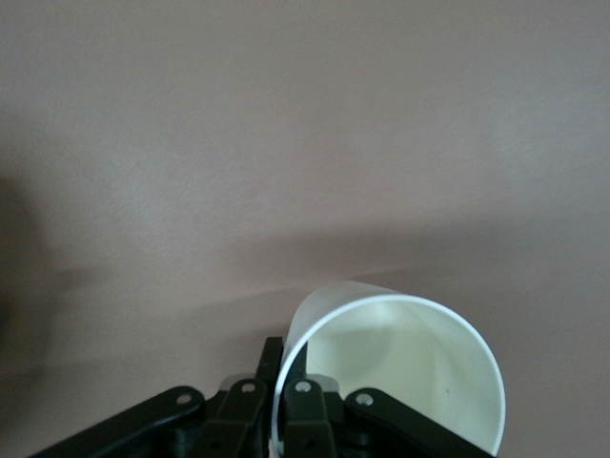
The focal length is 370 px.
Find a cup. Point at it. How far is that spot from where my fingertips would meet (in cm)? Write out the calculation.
Where the fingertips would meet: at (284, 372), depth ~ 16.4 cm
Cup: at (372, 336), depth ~ 20.3 cm
Forward = object depth - fingertip depth = 20.3 - 16.4 = 3.9 cm
Right of the fingertips ~ 4.6 cm
Down from the fingertips ~ -0.5 cm
Total distance = sqrt(forward**2 + right**2 + down**2) = sqrt(3.9**2 + 4.6**2 + (-0.5)**2) = 6.1 cm
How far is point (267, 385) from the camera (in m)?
0.127
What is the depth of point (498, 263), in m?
0.240
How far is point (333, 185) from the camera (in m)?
0.232
